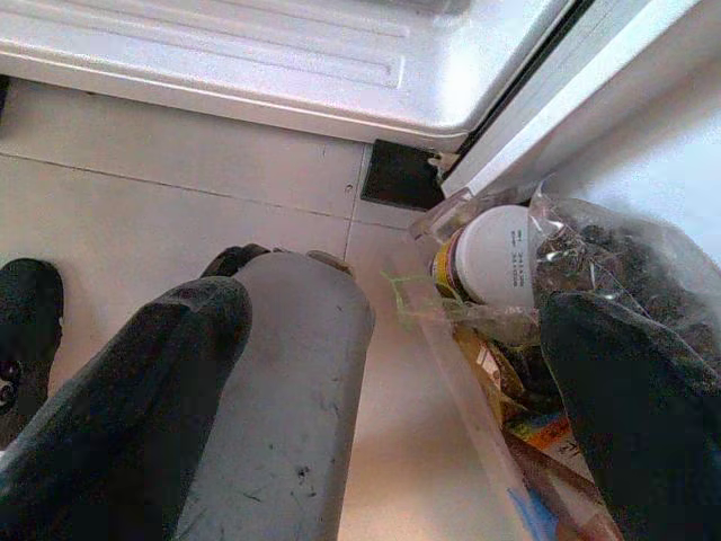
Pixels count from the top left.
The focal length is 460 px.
Q1. Is the tiled floor @ (169, 214) or is point (489, 122) the farther one from the camera? Use a full sentence.
A1. Between the tiled floor @ (169, 214) and point (489, 122), the greater distance from the camera belongs to the tiled floor @ (169, 214).

Q2. Under 23 cm from the camera, point (425, 171)? (yes/no)
A2. No

Q3. Range to point (80, 62) (cm)? A rough figure will do. Use a full sentence.
A3. In camera coordinates, point (80, 62) has a depth of 45 cm.

Q4. What's the camera depth reading for point (287, 220) (cm)? A rough figure will do. Use a full sentence.
A4. Point (287, 220) is at a depth of 52 cm.

Q5. In three-dimensional space, how far apart are point (80, 62) and the tiled floor @ (169, 214) (cm)? A rough figure will do. Use a full sentence.
A5. The direct distance between point (80, 62) and the tiled floor @ (169, 214) works out to 17 cm.

